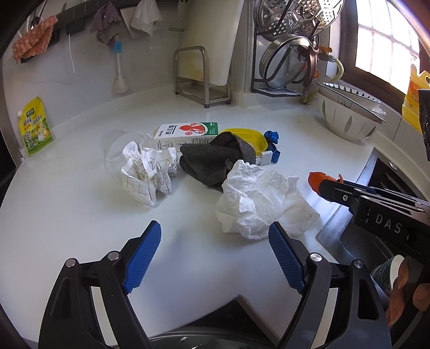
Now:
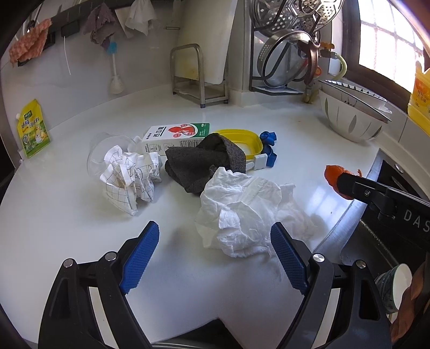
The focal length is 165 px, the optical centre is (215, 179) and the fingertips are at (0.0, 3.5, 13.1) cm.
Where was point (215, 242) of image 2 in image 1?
[234, 226]
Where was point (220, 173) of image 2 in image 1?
[240, 164]
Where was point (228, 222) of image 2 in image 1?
[246, 207]
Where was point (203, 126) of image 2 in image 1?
[211, 125]
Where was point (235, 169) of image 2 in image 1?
[249, 162]
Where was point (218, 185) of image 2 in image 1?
[238, 175]
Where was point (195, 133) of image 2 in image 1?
[205, 131]
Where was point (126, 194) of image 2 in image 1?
[147, 186]
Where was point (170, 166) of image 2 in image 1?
[185, 161]
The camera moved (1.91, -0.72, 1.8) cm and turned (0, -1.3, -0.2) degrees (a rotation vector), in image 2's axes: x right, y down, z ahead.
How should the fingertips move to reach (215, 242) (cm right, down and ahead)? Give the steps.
In image 1: (234, 226)
Lens distortion: small
Corrected for the turn = (234, 226) rotated by (0, 1.3, 0.2) degrees = (238, 226)
Shift in x = 238 - 215 = 23 px
Pixels from centre = 238 - 215 = 23 px
Depth = (focal length * move right - pixels from centre * move ahead) / shift = (165 * 1.91 - 23 * 1.8) / 23 = (315.15 - 41.4) / 23 = 273.75 / 23 = 11.9 cm
Right of the camera ≈ 0.0 cm
Down from the camera ≈ 4.8 cm
Offset = (right, down, depth) - fingertips = (0.0, 4.8, 11.9) - (0.0, 3.5, 13.1) = (0.0, 1.3, -1.2) cm
Would closing now pinch that exact spot? yes
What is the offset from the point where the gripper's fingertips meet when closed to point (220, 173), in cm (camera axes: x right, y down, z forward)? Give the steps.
In image 1: (240, 164)
Lens distortion: small
Corrected for the turn = (240, 164) rotated by (0, 1.3, 0.2) degrees = (244, 164)
Shift in x = 244 - 220 = 24 px
Pixels from centre = 244 - 215 = 29 px
Depth = (focal length * move right - pixels from centre * move ahead) / shift = (165 * 1.91 - 29 * 1.8) / 24 = (315.15 - 52.2) / 24 = 262.95 / 24 = 11.0 cm
Right of the camera = (x - centre x) * depth / focal length = (220 - 215) * 11.0 / 165 = 0.3 cm
Down from the camera = (y - centre y) * depth / focal length = (173 - 179) * 11.0 / 165 = -0.4 cm
Offset = (right, down, depth) - fingertips = (0.3, -0.4, 11.0) - (0.0, 3.5, 13.1) = (0.3, -3.9, -2.1) cm
Would closing now pinch that exact spot? no
